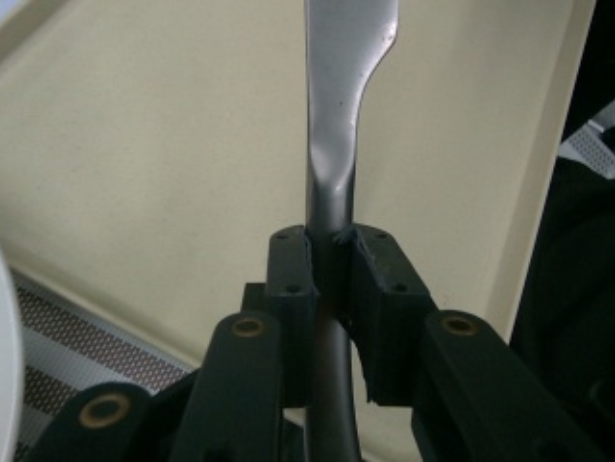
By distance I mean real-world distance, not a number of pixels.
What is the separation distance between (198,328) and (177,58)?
0.131 metres

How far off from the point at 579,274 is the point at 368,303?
0.219m

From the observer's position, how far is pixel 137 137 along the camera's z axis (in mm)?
185

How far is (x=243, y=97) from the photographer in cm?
20.8

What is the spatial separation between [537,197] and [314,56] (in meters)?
0.191

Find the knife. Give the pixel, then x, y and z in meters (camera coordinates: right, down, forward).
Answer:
(346, 106), at (0.009, -0.029, 0.097)

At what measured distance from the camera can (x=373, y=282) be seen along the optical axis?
0.082 metres

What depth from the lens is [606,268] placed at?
25.2 cm

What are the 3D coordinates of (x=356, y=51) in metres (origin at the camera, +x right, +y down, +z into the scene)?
(0.011, -0.041, 0.096)

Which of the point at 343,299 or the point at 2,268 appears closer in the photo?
the point at 343,299

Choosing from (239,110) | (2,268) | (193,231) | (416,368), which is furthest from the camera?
(239,110)

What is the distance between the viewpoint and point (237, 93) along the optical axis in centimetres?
20.8

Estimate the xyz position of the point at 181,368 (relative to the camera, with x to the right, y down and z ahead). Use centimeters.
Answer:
(-5.0, 5.4, 16.3)

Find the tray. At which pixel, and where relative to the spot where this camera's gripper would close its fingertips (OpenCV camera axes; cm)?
(127, 145), offset (-8.6, -4.6, 6.9)

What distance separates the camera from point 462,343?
6.7 cm

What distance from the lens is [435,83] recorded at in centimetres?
25.2

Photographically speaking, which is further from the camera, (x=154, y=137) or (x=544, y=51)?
(x=544, y=51)

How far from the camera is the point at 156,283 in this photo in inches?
6.67

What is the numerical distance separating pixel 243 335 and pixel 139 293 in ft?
0.373
